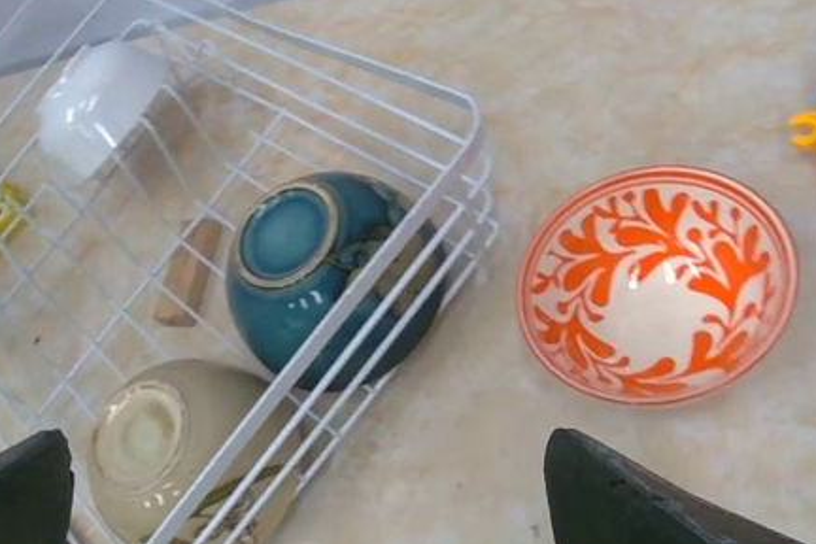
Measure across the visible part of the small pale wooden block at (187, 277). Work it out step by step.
Actual span ~ 7.8 cm
Edges: (173, 325), (205, 220)
Apparent span = sqrt((205 - 173)**2 + (325 - 220)**2) = 110 px
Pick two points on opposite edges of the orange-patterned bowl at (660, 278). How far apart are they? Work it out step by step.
Actual span ~ 11.4 cm
Edges: (518, 286), (798, 286)
Apparent span = 798 - 518 = 280 px
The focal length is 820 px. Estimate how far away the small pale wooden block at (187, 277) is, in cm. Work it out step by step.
Depth = focal length * actual span / apparent span = 820 * 7.8 / 110 = 58.1 cm
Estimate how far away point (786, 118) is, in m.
0.414
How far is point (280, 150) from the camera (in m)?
0.574
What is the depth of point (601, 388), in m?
0.353
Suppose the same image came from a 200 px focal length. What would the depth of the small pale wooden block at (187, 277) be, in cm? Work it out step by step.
Depth = focal length * actual span / apparent span = 200 * 7.8 / 110 = 14.2 cm
